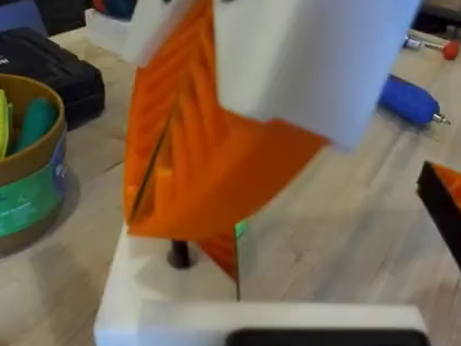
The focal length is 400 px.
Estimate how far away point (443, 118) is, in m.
0.565
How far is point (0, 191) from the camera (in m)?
0.279
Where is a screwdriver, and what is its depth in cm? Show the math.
Position in the image: (407, 101)
Opposite edges: (409, 121), (424, 89)
Size in the image = √((424 − 409)² + (121 − 89)²) = 35 px
Real size ≈ 4.6 cm
Depth = focal length × real size ÷ size in the image = 400 × 4.6 ÷ 35 = 52.6 cm
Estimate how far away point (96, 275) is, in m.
0.318
